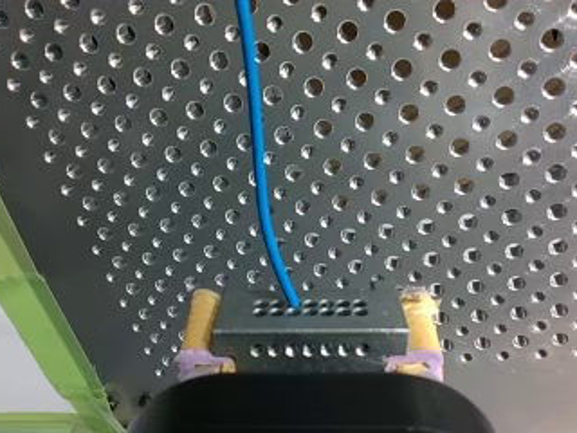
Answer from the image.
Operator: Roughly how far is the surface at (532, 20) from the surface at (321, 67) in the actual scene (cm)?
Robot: 8.8
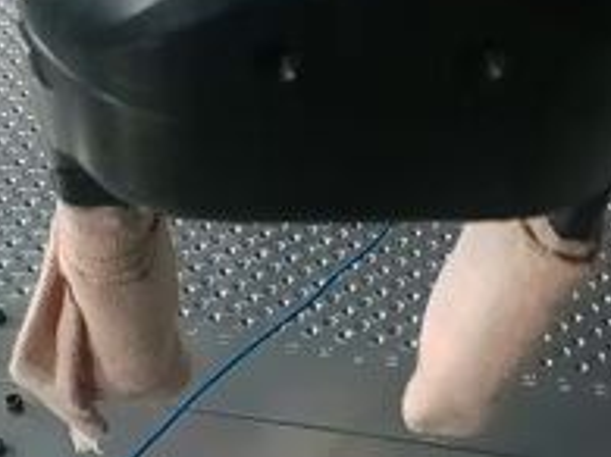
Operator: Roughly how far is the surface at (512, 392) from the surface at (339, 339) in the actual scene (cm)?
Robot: 10.4
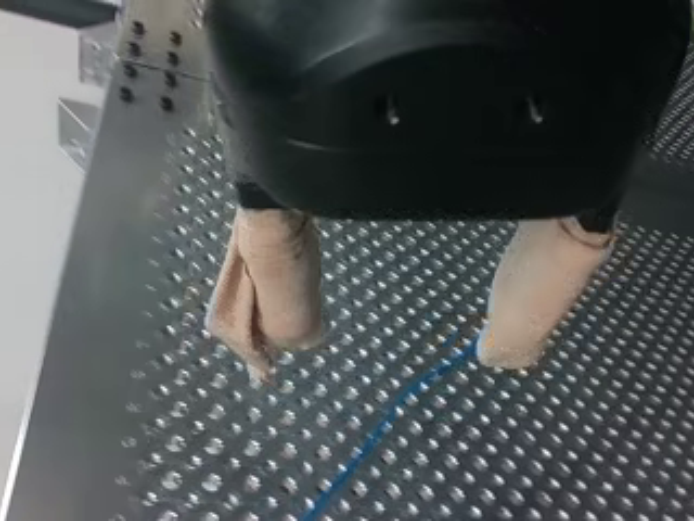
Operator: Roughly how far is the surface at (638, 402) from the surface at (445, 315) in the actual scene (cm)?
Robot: 15.8
